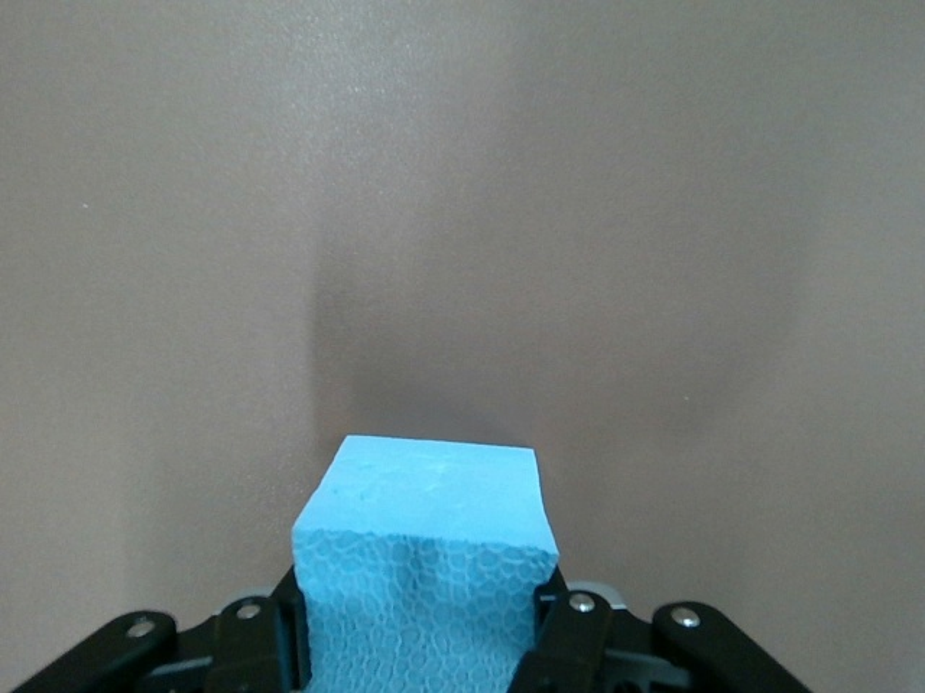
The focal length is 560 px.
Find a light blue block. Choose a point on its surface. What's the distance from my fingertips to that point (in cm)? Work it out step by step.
Where the fingertips would meet: pixel (429, 552), depth ≈ 16.4 cm
Light blue block: pixel (425, 545), depth ≈ 11.9 cm
Forward = object depth − fingertip depth = 11.9 − 16.4 = -4.5 cm
Right of the fingertips ≈ 0.2 cm
Down from the fingertips ≈ -1.8 cm
Distance = √(forward² + right² + down²) = √((-4.5)² + 0.2² + (-1.8)²) = 4.9 cm
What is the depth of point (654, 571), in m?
0.188
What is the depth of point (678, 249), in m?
0.169
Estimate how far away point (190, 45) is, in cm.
15.8
